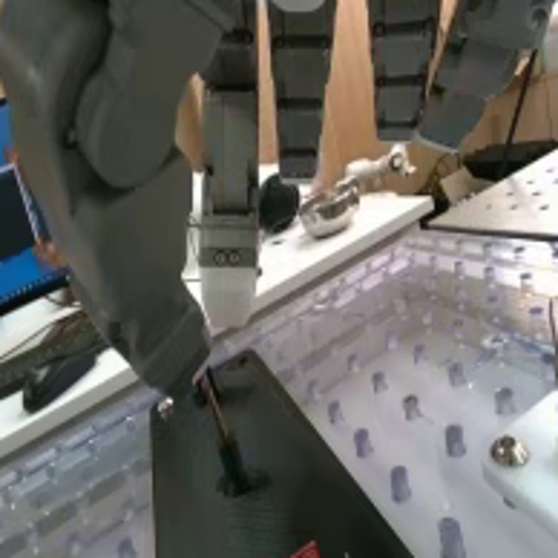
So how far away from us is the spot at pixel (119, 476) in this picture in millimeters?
207
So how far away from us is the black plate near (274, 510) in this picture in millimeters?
135
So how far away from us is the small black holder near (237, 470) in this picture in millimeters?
151
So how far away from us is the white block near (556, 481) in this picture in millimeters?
106
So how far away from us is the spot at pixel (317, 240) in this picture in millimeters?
736
